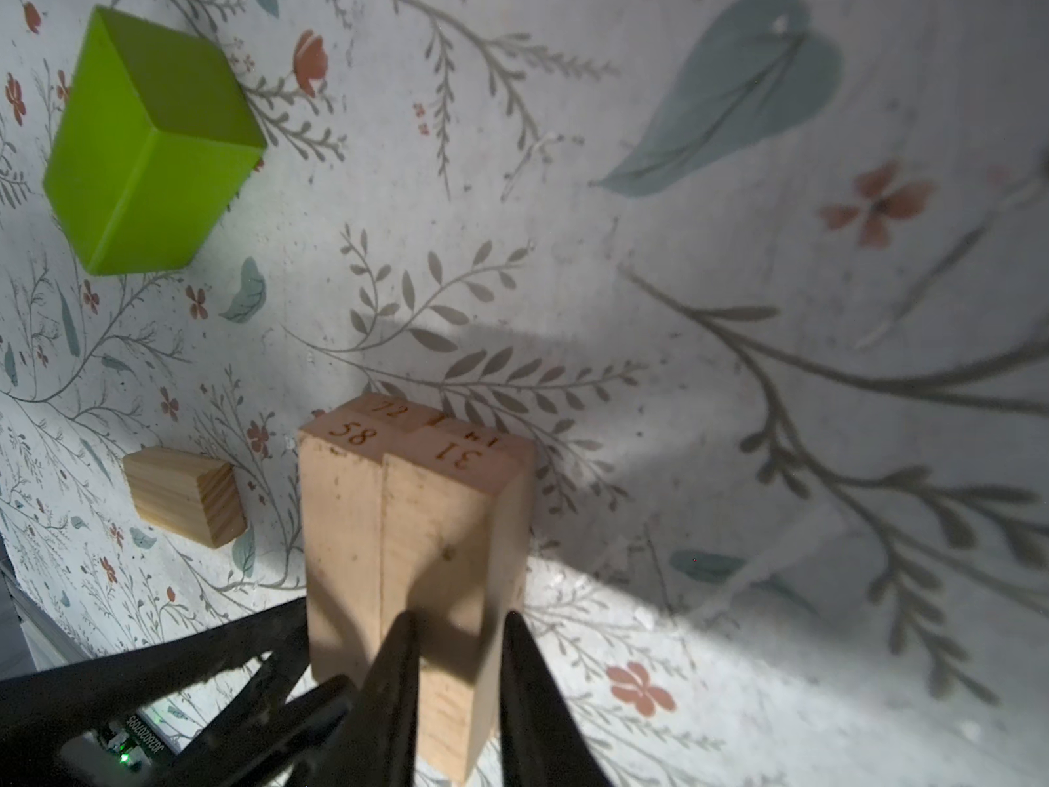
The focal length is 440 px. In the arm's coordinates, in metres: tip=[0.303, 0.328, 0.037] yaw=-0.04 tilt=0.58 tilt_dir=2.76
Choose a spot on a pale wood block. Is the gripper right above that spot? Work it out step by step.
Pale wood block: pixel (182, 487)
Going straight down, the gripper lands at: (455, 635)
Offset right in the image ≈ -0.128 m
Offset up in the image ≈ -0.008 m, ignoring height (the point only appears above the landing spot because of the viewpoint)
Image right, in the arm's axes = (cos(yaw), sin(yaw)) = (cos(-0.04), sin(-0.04)) = (0.999, -0.040)
Image up, in the arm's axes = (-sin(yaw), cos(yaw)) = (0.040, 0.999)
Move = offset right · image right + offset up · image up = -0.128 · (0.999, -0.040) + (-0.008) · (0.040, 0.999) = (-0.128, -0.003) m
Target = tip + move = (0.303, 0.328) + (-0.128, -0.003) = (0.175, 0.325) m
Length of the move = √((-0.128)² + (-0.003)²) = 0.128 m
Lined up (within 0.02 m)? 0.128 ≥ 0.02, so no
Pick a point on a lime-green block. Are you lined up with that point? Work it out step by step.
Lime-green block: pixel (160, 143)
Going straight down, the gripper lands at: (455, 635)
Offset right in the image ≈ -0.073 m
Offset up in the image ≈ 0.095 m
Image right, in the arm's axes = (cos(yaw), sin(yaw)) = (cos(-0.04), sin(-0.04)) = (0.999, -0.040)
Image up, in the arm's axes = (-sin(yaw), cos(yaw)) = (0.040, 0.999)
Move = offset right · image right + offset up · image up = -0.073 · (0.999, -0.040) + 0.095 · (0.040, 0.999) = (-0.069, 0.098) m
Target = tip + move = (0.303, 0.328) + (-0.069, 0.098) = (0.234, 0.426) m
Length of the move = √((-0.069)² + 0.098²) = 0.120 m
Lined up (within 0.02 m)? 0.120 ≥ 0.02, so no
